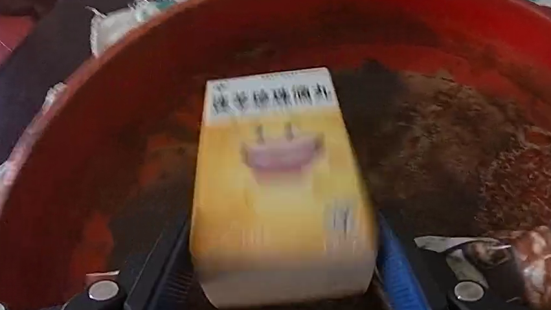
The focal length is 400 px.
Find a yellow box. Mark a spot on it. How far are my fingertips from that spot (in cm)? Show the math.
Where the fingertips would meet: pixel (282, 209), depth ≈ 13.1 cm
Yellow box: pixel (281, 185), depth ≈ 10.6 cm
Forward = object depth - fingertip depth = 10.6 - 13.1 = -2.5 cm
Right of the fingertips ≈ 0.0 cm
Down from the fingertips ≈ -1.3 cm
Straight-line distance = sqrt(forward^2 + right^2 + down^2) = sqrt((-2.5)^2 + 0.0^2 + (-1.3)^2) = 2.8 cm
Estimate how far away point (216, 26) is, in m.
0.188
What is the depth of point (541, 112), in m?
0.180
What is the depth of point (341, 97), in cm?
19.1
